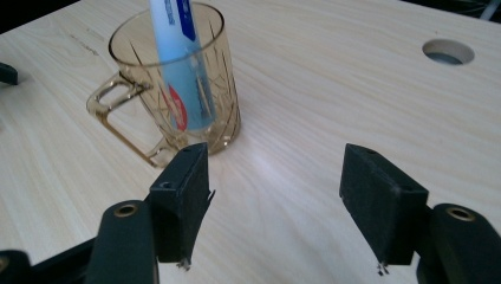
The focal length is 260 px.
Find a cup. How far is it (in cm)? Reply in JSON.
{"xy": [140, 76], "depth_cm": 15.5}
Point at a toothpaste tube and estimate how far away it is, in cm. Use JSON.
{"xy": [177, 42], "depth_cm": 16.3}
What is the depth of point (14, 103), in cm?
30.3
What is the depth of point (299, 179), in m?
0.206
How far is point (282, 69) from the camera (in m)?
0.289
